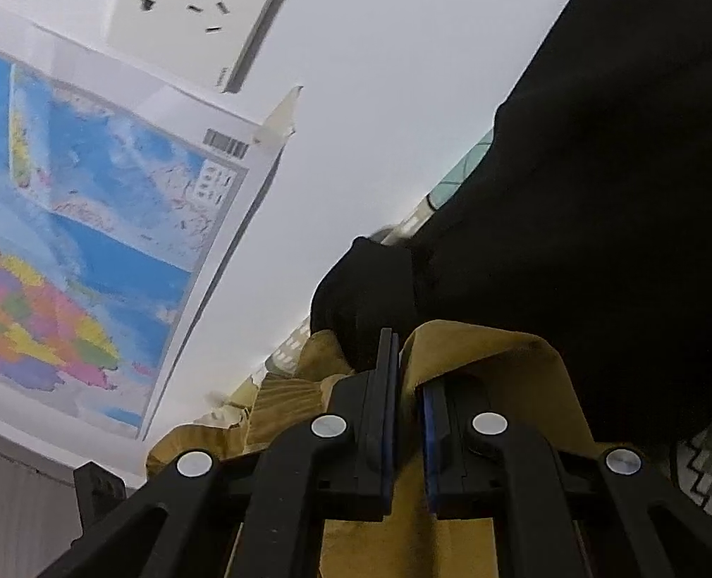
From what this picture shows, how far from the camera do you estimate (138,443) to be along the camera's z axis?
74.2cm

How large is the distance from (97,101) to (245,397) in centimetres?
42.2

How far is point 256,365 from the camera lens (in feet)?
1.659

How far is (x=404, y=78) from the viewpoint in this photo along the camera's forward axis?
23.2 centimetres

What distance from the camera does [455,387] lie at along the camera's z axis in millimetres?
101

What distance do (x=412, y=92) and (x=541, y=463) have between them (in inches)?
8.79

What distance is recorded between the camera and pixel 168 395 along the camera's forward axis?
1.927 ft

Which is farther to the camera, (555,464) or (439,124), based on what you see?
(439,124)

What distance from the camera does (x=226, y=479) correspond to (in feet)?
0.255

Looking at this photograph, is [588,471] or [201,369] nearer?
[588,471]

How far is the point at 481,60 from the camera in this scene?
8.62 inches

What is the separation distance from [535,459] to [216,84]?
257 mm

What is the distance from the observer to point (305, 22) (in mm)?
207

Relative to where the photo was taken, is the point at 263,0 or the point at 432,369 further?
the point at 263,0

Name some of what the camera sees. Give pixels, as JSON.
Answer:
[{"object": "black garment", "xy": [684, 200]}]

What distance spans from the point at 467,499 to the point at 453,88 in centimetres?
22.8

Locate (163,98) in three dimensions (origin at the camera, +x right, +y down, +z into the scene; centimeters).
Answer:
(-12.9, -11.9, 24.8)

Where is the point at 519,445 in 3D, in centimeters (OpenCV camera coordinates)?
(3.0, 3.0, 7.6)
